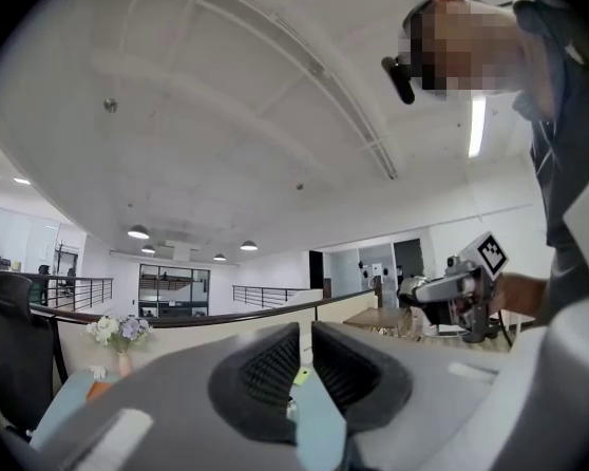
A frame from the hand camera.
Prompt: distance camera pixel (191,124)
Response: 2.14 m

Prompt: What distance separates pixel (202,120) from the camera?
Response: 2.13 m

Prompt: How much distance separates the camera from pixel (169,217)?
Response: 4.56 m

Prompt: camera to pixel (212,209) distance pls
Response: 4.70 m

